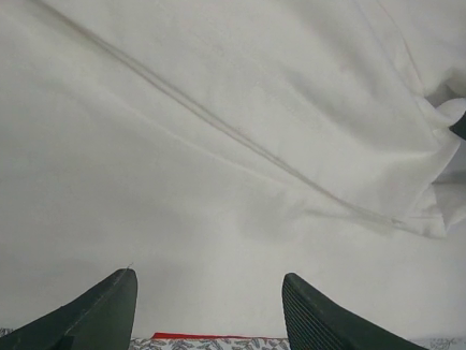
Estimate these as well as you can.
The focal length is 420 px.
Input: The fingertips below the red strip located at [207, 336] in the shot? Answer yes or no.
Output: no
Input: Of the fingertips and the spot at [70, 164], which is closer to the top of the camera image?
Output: the spot at [70, 164]
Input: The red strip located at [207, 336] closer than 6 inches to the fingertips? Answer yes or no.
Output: yes
